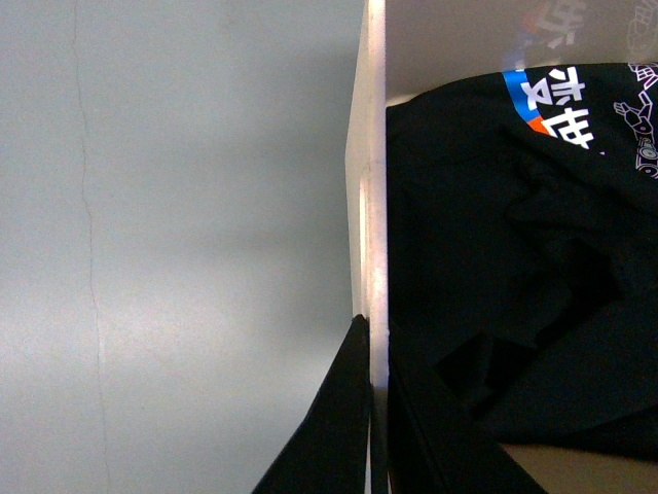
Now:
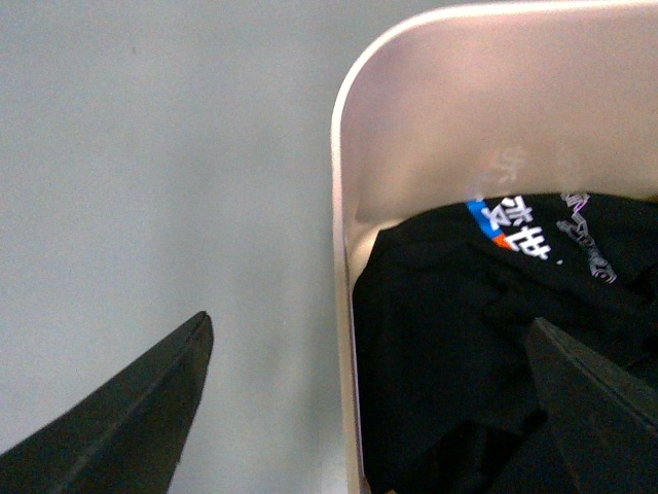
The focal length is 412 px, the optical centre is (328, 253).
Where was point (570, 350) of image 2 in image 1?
on the gripper
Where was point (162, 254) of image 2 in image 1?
out of view
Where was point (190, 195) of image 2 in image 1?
out of view
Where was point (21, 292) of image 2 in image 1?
out of view
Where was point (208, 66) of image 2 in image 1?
out of view
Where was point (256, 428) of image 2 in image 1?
[229, 149]
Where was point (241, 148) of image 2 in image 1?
out of view
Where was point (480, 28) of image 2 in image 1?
out of view
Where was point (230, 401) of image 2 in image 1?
[204, 125]
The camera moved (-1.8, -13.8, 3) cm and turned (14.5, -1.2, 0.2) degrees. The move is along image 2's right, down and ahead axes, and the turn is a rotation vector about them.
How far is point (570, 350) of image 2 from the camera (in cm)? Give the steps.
Same point in image 1: it moves with the camera, so can't triangulate
Depth ≈ 8.6 cm
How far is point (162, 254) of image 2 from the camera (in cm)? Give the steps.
Same point in image 1: out of view, so can't triangulate
Depth ≈ 37.3 cm
